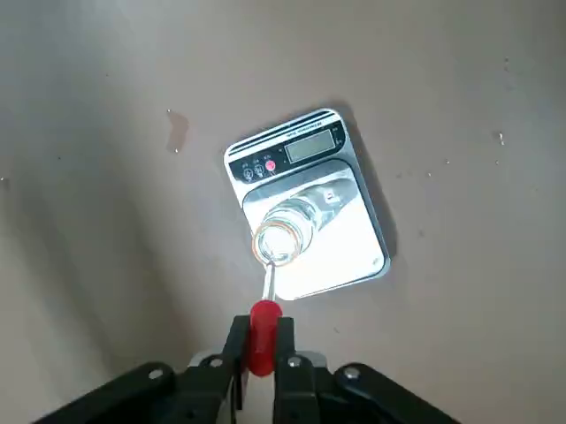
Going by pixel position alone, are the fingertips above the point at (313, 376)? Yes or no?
yes
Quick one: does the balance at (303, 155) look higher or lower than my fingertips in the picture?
higher
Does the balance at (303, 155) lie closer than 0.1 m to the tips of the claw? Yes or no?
no
